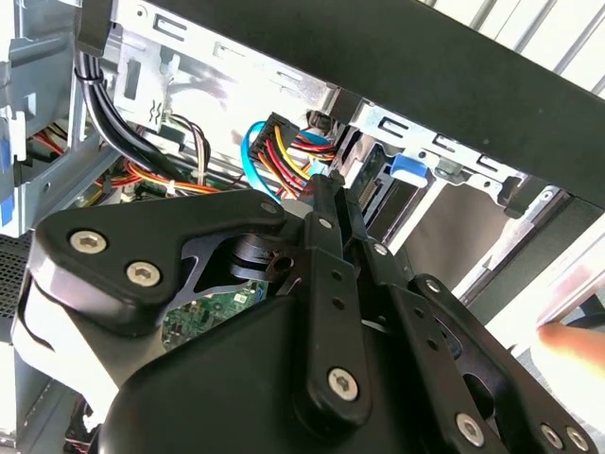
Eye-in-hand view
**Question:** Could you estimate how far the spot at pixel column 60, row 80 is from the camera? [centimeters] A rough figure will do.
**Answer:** 27 cm from the camera.

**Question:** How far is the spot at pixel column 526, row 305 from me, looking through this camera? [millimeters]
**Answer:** 441 mm.

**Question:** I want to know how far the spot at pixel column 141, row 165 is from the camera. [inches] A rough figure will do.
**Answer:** Estimated at 9 in.

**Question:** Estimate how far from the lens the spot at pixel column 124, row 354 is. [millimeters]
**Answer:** It's 67 mm away.

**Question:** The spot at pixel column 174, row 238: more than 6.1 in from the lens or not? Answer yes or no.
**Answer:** no

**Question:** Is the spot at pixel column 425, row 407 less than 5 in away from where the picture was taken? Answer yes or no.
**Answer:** yes

